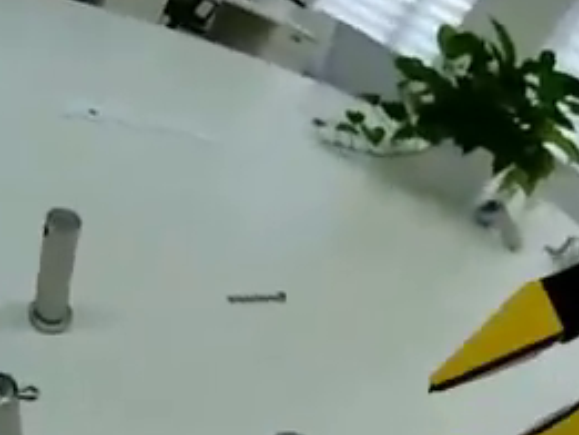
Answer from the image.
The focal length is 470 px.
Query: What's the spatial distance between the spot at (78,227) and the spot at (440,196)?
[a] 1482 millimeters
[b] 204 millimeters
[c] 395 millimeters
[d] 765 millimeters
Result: d
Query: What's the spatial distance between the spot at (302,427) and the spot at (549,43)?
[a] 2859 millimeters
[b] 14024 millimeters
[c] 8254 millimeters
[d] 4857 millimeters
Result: a
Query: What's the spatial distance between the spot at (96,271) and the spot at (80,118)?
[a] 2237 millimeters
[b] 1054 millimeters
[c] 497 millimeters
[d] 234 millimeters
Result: d
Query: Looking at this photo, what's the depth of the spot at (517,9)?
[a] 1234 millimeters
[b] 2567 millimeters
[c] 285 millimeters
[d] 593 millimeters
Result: b
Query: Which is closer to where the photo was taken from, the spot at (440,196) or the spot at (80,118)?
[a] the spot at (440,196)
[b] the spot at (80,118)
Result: b
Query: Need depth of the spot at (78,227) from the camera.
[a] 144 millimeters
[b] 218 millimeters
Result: b
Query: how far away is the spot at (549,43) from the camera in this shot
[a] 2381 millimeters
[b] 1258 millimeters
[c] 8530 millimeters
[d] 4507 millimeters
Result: a
